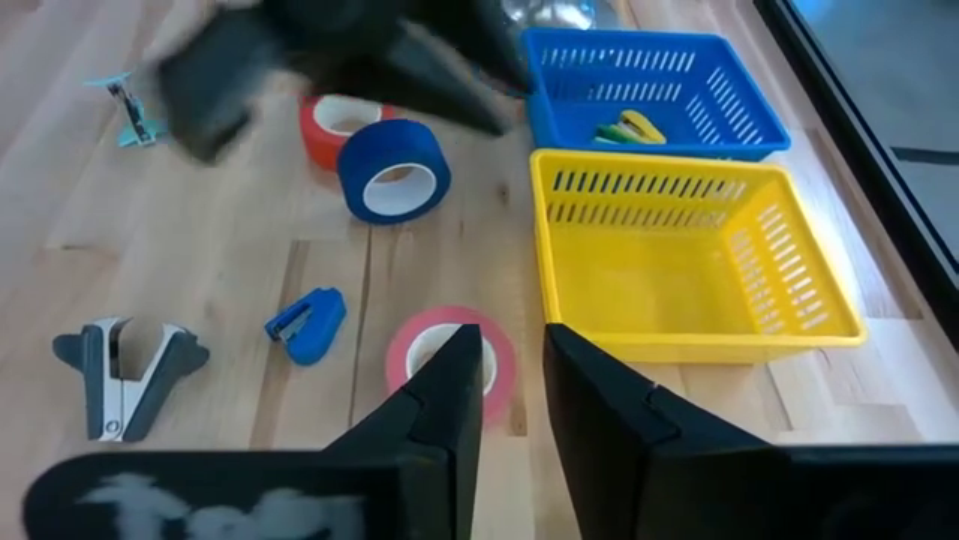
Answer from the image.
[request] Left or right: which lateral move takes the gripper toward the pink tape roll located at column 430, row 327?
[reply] left
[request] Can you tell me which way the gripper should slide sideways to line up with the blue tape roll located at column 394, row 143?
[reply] left
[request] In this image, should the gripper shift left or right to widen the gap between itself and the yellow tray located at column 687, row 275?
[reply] left
